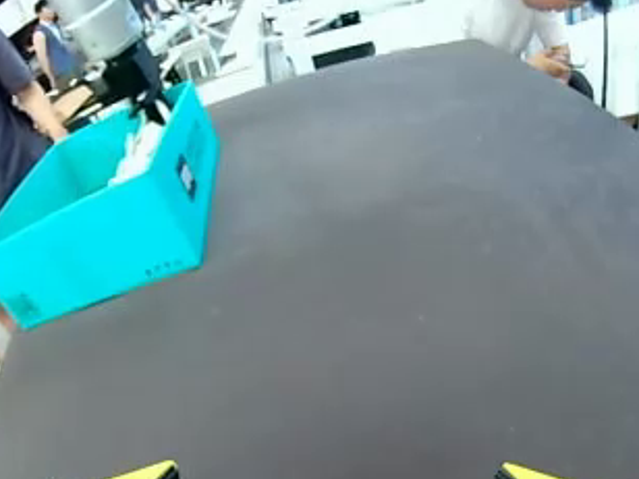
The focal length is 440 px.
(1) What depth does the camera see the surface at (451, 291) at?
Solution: Around 38.2 cm
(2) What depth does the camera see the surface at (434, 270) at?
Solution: Around 40.8 cm
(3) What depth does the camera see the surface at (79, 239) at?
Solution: Around 45.6 cm
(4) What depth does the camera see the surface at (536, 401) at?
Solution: Around 27.7 cm
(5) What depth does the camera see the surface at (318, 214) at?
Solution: Around 52.8 cm
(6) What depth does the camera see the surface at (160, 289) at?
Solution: Around 49.8 cm
